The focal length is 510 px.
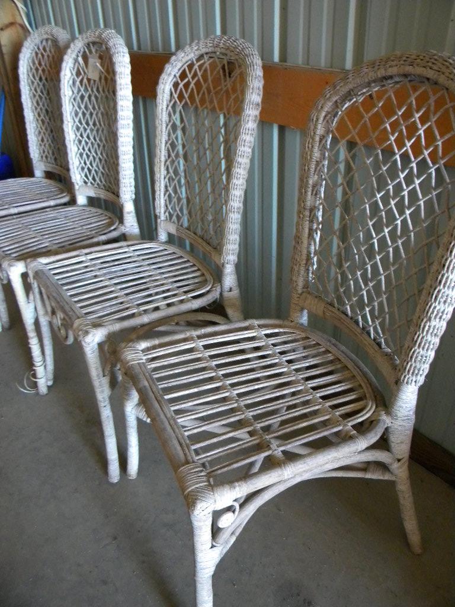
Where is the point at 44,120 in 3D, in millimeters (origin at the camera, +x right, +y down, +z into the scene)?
(-776, -776, 2150)

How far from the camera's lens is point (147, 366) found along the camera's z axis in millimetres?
1056

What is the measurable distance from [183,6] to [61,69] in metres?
0.49

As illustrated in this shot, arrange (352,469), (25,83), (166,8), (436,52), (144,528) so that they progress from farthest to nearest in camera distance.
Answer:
1. (25,83)
2. (166,8)
3. (144,528)
4. (352,469)
5. (436,52)

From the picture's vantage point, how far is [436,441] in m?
1.36

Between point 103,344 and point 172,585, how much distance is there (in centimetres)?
61

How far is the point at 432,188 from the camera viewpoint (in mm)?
901

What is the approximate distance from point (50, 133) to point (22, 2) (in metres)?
0.85

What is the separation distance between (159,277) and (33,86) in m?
1.26

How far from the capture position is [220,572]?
3.89 feet

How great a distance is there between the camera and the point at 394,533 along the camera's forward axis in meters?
1.26

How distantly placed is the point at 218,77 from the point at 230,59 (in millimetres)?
145

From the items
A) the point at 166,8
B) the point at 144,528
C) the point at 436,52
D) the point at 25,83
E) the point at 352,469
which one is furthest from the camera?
the point at 25,83

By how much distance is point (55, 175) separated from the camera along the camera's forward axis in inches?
103

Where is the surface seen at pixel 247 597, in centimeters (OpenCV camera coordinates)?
(5, 66, 113)

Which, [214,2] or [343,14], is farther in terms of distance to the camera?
[214,2]

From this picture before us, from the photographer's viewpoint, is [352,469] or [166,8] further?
[166,8]

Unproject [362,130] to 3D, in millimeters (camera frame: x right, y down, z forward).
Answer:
(311, -396, 1162)

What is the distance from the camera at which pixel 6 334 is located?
6.86ft

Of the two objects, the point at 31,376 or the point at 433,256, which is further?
the point at 31,376

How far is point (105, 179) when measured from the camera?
6.13 feet

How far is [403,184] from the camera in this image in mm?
941

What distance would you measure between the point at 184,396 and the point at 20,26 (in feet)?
6.71
